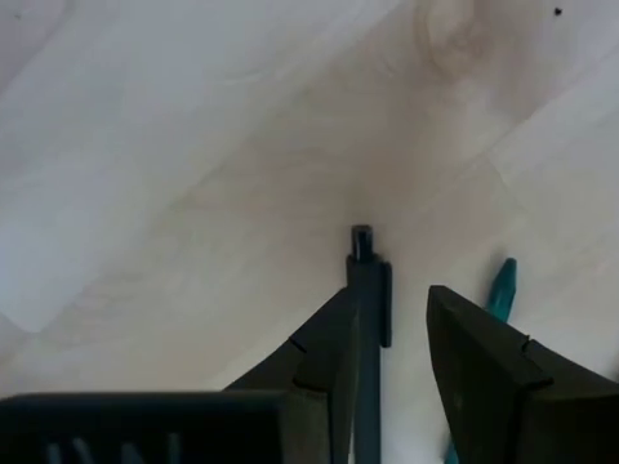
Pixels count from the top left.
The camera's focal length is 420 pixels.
Seen from the camera, the point at (347, 183) lies at a depth of 120 millimeters.
The estimated distance from the point at (21, 244) to the point at (286, 307) is 78 millimeters.
The picture puts the point at (286, 307) at a depth of 134 millimeters.
The camera sees the point at (560, 204) at a depth of 122 millimeters.
The point at (539, 119) has a depth from the camera of 114 millimeters.
Between the point at (339, 435) and the point at (21, 244), the one more in the foreground is the point at (339, 435).
The point at (246, 253) appears at a camera distance of 128 millimeters.
